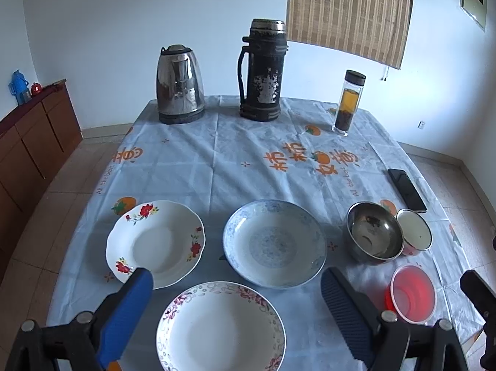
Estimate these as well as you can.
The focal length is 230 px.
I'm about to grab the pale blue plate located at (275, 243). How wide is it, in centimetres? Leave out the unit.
17.6
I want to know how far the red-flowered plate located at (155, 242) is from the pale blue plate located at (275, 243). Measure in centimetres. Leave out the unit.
21.3
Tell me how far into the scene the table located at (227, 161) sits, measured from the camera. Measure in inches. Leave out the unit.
21.4
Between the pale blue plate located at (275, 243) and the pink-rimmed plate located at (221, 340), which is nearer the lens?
pink-rimmed plate
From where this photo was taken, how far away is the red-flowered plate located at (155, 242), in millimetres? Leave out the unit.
386
